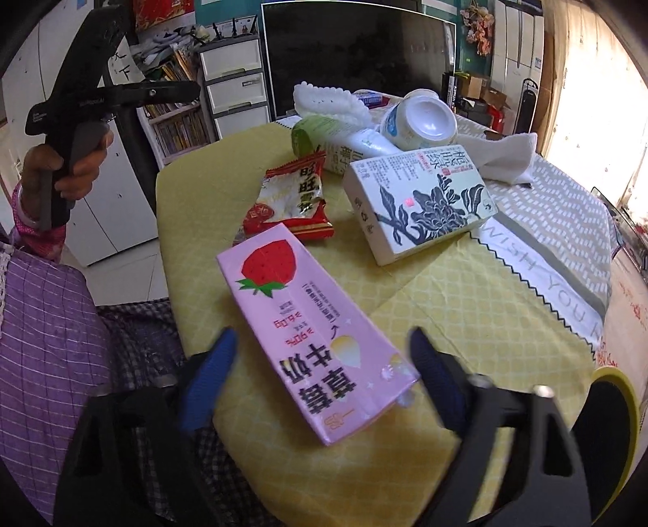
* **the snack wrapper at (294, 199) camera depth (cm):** 22.6
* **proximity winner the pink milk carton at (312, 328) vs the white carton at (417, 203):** pink milk carton
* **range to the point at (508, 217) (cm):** 21.4
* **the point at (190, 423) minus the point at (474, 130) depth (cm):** -29.7
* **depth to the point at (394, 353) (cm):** 10.5
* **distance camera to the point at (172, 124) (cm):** 114.0
